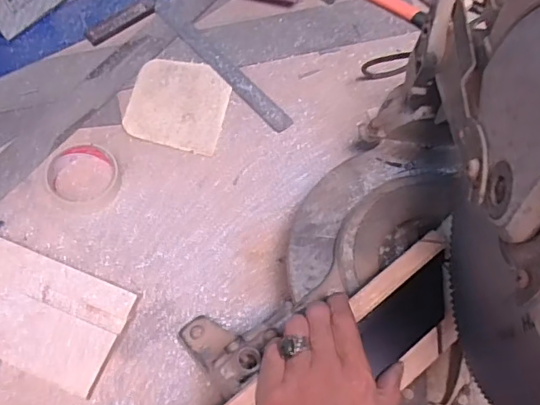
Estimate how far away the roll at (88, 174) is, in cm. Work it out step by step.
Edges: (45, 177), (121, 177)
Physical size ≈ 9.1 cm
Apparent size = 121 − 45 = 76 px
Focal length ≈ 530 px
Depth = focal length × physical size / apparent size = 530 × 9.1 / 76 = 63.5 cm
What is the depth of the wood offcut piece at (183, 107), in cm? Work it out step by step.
Edges: (131, 91), (225, 116)
Physical size ≈ 12.9 cm
Apparent size = √((225 − 131)² + (116 − 91)²) = 97 px
Depth = focal length × physical size / apparent size = 530 × 12.9 / 97 = 70.5 cm
